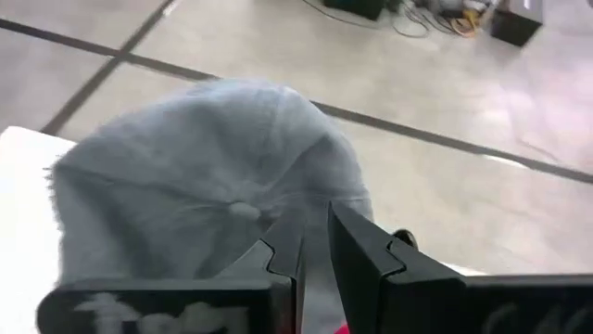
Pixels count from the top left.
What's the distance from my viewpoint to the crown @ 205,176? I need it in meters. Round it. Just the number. 0.15
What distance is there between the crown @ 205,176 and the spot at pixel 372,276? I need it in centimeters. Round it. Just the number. 11
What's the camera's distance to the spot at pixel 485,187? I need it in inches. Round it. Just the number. 60
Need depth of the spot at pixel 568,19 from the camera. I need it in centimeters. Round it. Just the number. 255
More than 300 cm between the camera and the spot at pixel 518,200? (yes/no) no
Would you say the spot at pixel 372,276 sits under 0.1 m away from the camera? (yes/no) yes
